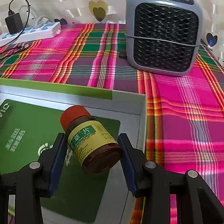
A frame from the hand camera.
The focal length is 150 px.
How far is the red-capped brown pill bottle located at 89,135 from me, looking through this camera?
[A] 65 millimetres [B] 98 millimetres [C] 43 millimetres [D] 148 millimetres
[B] 98 millimetres
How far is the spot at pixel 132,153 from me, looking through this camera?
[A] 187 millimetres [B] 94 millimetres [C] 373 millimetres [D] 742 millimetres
[B] 94 millimetres
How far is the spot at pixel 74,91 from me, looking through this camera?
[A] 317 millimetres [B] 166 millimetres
[B] 166 millimetres
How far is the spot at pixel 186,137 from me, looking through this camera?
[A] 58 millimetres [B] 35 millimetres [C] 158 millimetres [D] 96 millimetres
[C] 158 millimetres
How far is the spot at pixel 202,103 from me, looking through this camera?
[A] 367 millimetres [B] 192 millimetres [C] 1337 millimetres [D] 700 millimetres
[B] 192 millimetres
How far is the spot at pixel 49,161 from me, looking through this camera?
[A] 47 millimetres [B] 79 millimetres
[B] 79 millimetres
